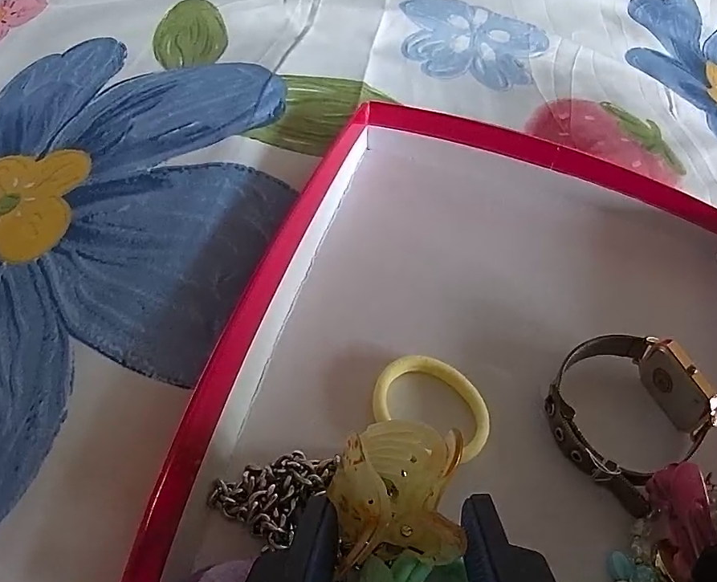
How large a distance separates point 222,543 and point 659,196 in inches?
9.98

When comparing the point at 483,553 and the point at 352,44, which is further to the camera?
the point at 352,44

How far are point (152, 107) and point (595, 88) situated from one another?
29.5 centimetres

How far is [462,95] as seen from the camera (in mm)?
301

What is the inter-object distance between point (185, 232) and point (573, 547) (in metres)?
0.174

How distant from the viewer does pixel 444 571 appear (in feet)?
0.370

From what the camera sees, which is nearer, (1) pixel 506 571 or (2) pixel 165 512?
(1) pixel 506 571

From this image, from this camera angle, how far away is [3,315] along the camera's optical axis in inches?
5.95

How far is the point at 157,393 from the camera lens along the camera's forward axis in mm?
140

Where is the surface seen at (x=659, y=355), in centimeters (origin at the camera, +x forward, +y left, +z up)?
(15.7, -11.0, -2.0)

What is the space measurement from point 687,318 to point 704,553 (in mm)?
123

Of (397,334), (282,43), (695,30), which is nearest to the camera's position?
(397,334)

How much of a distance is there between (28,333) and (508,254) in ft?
0.631

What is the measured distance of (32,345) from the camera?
0.146 m

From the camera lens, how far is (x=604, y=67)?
0.340 metres

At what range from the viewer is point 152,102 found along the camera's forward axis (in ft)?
0.766

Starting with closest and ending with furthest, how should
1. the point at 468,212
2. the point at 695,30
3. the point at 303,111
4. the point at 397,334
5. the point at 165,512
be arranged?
1. the point at 165,512
2. the point at 397,334
3. the point at 468,212
4. the point at 303,111
5. the point at 695,30

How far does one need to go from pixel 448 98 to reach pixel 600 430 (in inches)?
8.86

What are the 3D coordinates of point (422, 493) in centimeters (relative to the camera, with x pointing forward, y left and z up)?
(10.5, -1.4, -4.5)

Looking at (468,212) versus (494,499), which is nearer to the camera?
(494,499)

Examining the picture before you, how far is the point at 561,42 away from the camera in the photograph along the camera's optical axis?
0.333 meters

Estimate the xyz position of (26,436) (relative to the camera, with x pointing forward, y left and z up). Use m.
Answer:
(0.125, 0.105, -0.039)

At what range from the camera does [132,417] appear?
13.4 cm
